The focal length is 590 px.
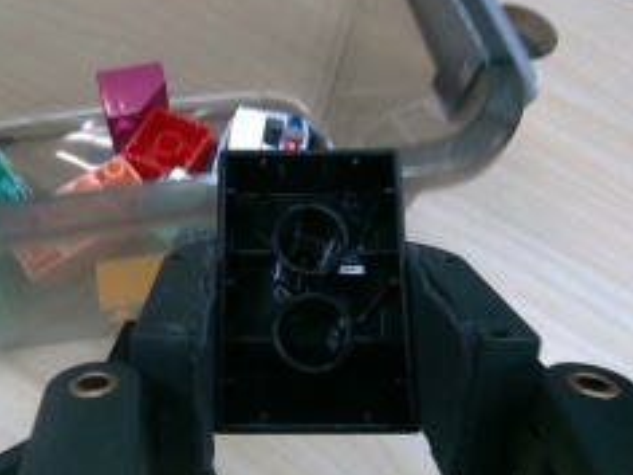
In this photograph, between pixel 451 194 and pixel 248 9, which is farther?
pixel 248 9

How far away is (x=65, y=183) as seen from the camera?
28.1 cm

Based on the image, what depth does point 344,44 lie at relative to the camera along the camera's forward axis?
275 millimetres

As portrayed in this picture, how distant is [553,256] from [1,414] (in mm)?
266

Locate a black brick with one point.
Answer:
[309,291]

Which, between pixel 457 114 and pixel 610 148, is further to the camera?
pixel 610 148

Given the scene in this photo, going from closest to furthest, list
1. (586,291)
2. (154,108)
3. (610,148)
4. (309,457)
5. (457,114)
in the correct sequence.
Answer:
(457,114), (309,457), (154,108), (586,291), (610,148)

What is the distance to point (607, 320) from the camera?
0.289 m

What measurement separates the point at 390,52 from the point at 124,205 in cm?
14.1

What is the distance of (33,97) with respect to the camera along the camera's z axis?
305 millimetres

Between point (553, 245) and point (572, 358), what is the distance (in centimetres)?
5.9

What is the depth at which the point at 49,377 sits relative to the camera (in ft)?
0.780

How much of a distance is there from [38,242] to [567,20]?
371mm

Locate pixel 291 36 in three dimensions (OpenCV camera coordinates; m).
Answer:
(-0.016, -0.119, 0.346)

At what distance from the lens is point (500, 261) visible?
296mm

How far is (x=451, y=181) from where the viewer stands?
0.158 meters

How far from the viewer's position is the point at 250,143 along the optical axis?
0.840ft

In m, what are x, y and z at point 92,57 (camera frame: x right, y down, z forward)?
(-0.128, -0.103, 0.324)
